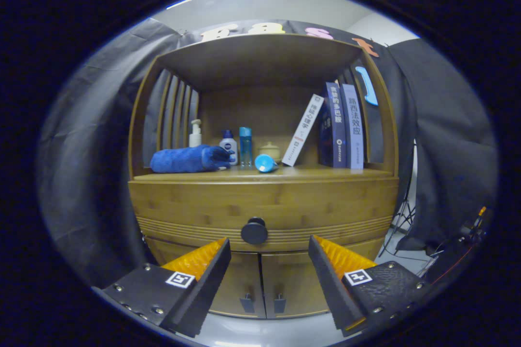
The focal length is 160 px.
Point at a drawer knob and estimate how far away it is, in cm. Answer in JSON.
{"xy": [254, 231], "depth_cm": 21.1}
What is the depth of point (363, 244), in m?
0.252
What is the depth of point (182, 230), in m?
0.238
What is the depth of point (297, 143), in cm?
41.6
